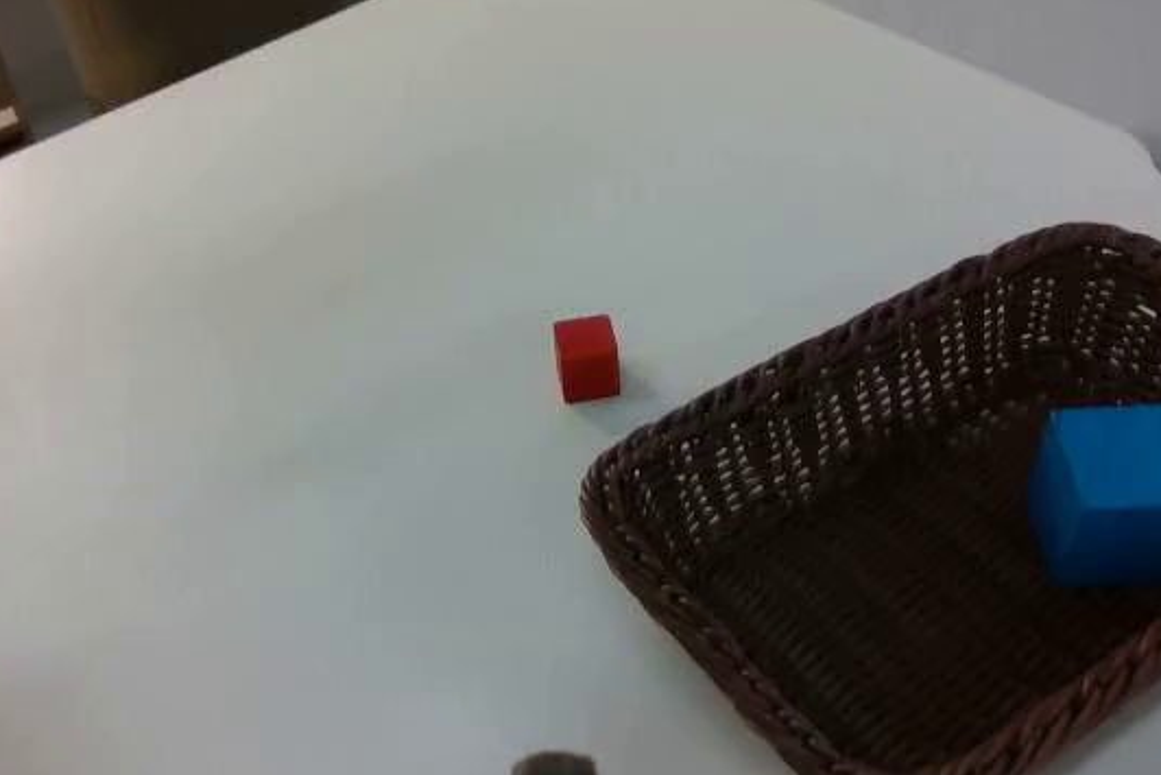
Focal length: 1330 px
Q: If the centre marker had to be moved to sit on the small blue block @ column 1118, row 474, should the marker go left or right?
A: right
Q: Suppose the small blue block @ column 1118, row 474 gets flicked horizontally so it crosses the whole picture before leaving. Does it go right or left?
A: left
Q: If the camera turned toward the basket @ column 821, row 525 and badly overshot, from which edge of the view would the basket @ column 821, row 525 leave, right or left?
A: left
